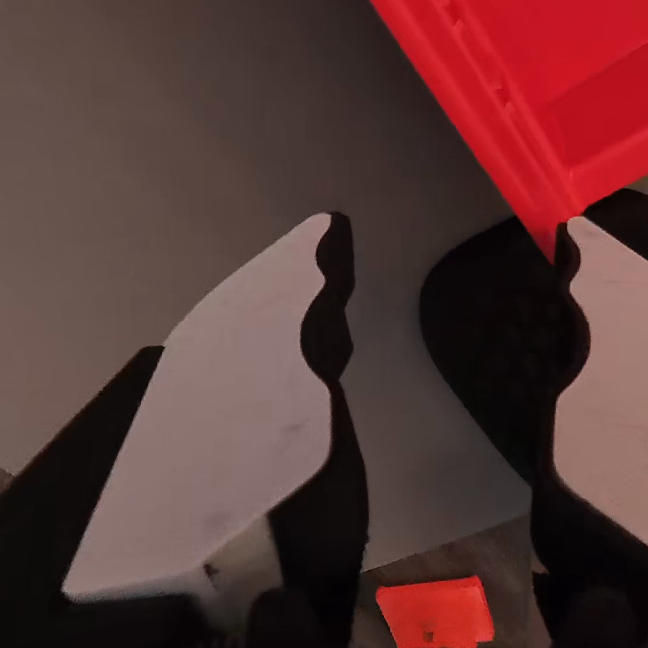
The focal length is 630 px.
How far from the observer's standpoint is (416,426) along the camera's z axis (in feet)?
1.102

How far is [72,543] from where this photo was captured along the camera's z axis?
0.248ft

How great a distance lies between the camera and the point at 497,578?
174.5cm

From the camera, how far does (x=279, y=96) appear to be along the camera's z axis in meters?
0.233

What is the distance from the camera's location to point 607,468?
69 mm

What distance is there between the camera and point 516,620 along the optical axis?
6.016 feet

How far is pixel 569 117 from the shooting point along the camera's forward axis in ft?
0.643
